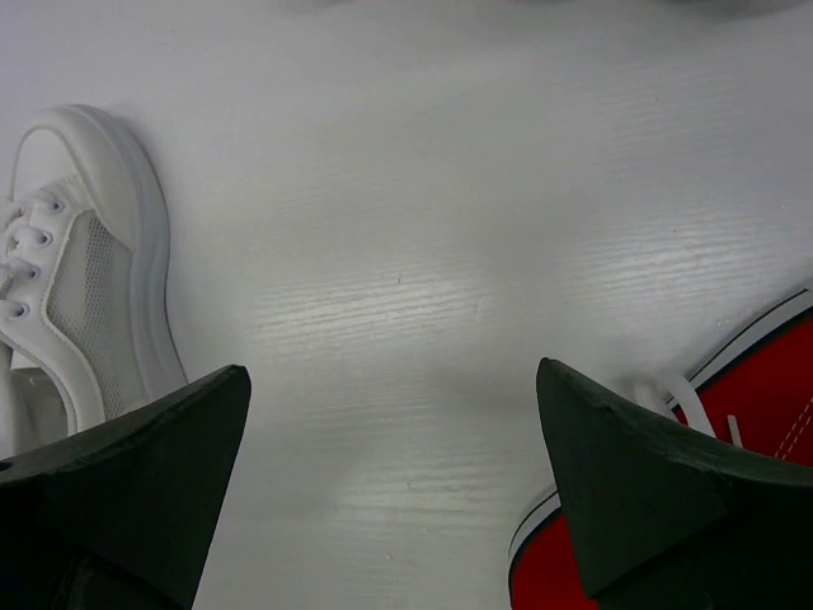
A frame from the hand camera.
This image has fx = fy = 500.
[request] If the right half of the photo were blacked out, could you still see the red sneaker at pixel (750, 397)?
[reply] no
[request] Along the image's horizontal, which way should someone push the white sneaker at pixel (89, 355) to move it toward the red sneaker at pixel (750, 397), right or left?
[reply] right
